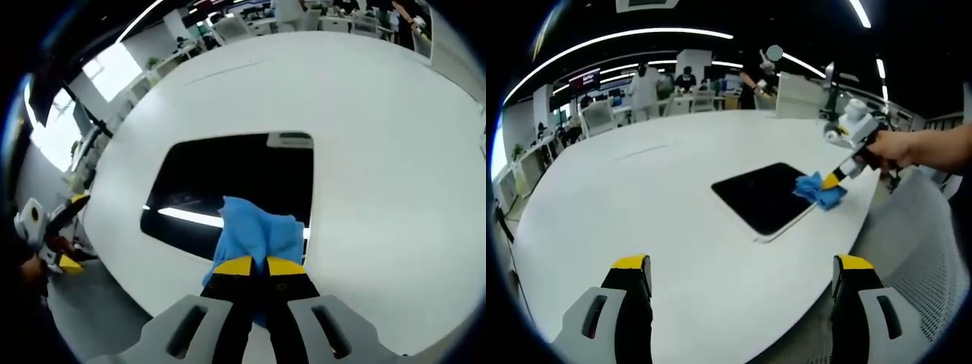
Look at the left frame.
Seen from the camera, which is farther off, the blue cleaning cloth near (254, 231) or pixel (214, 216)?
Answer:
Pixel (214, 216).
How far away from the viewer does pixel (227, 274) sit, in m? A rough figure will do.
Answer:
Roughly 0.08 m.
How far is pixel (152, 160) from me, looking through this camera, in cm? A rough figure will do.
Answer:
Roughly 27 cm.
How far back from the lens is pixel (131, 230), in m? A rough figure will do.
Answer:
Roughly 0.20 m.
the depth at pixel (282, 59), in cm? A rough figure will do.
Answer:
Roughly 33 cm.
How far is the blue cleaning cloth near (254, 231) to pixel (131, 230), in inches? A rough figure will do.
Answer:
Roughly 9 in.
